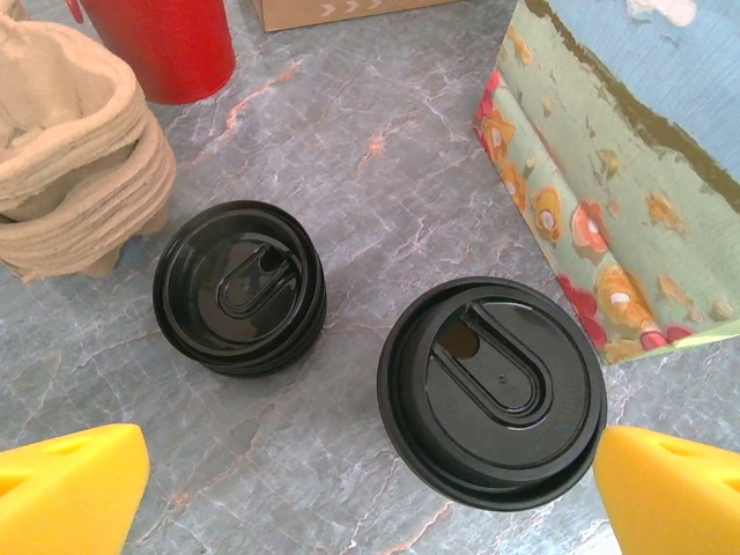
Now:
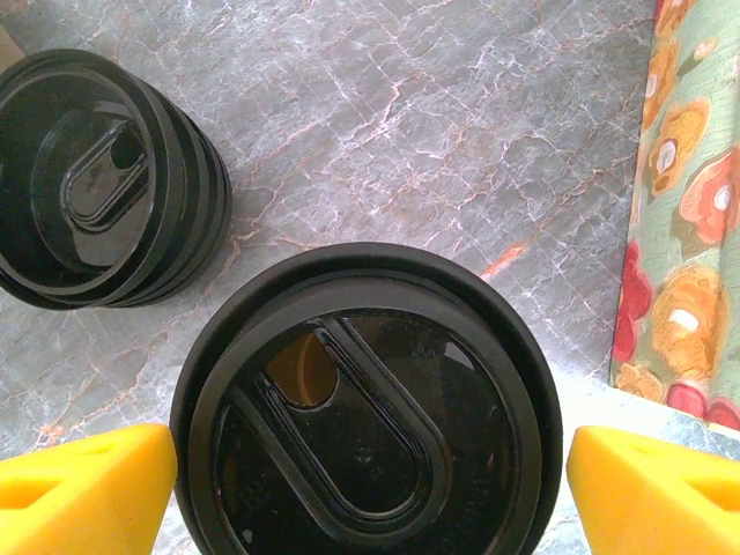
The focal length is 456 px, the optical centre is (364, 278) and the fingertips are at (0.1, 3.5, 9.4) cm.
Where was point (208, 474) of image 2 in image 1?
[426, 398]
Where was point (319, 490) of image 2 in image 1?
[484, 400]
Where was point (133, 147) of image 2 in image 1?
[277, 257]
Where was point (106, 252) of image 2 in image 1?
[252, 330]
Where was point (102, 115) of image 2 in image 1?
[246, 241]
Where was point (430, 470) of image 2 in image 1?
[541, 380]
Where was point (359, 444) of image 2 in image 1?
[499, 373]
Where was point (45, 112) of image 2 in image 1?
[208, 241]
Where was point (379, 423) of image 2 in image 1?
[506, 361]
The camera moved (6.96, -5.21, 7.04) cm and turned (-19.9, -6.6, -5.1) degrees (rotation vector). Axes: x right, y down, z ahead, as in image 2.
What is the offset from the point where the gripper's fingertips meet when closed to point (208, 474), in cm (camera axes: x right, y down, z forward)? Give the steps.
Same point in image 1: (426, 398)
Lens distortion: small
With the camera's turn undone = (426, 398) rotated by (19.9, 6.6, 5.1) degrees = (474, 245)
Parallax in x = 474 - 208 = 266 px
Pixels from centre = 474 - 364 = 110 px
Depth = (focal length * move right - pixels from centre * move ahead) / parallax = (456 * 6.96 - 110 * 7.04) / 266 = (3173.76 - 774.4) / 266 = 2399.36 / 266 = 9.0 cm
Right of the camera = (x - centre x) * depth / focal length = (208 - 364) * 9.0 / 456 = -3.1 cm
Down from the camera = (y - centre y) * depth / focal length = (474 - 278) * 9.0 / 456 = 3.9 cm
From the fingertips = (right, down, depth) - fingertips = (-3.1, 3.9, 9.0) - (0.1, 3.5, 9.4) = (-3.2, 0.4, -0.4) cm
Would closing now pinch that exact spot? maybe
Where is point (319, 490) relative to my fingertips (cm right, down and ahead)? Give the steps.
Same point in image 1: (484, 400)
Lens distortion: small
With the camera's turn undone = (484, 400) rotated by (19.9, 6.6, 5.1) degrees = (533, 253)
Parallax in y = 253 - 490 = -237 px
Pixels from centre = 253 - 278 = -25 px
Depth = (focal length * move down - pixels from centre * move ahead) / parallax = (456 * (-5.21) - (-25) * 7.04) / (-237) = (-2375.76 - (-176)) / (-237) = -2199.76 / (-237) = 9.3 cm
Right of the camera = (x - centre x) * depth / focal length = (319 - 364) * 9.3 / 456 = -0.9 cm
Down from the camera = (y - centre y) * depth / focal length = (490 - 278) * 9.3 / 456 = 4.3 cm
From the fingertips = (right, down, depth) - fingertips = (-0.9, 4.3, 9.3) - (0.1, 3.5, 9.4) = (-1.0, 0.8, -0.1) cm
Would closing now pinch that exact spot? yes
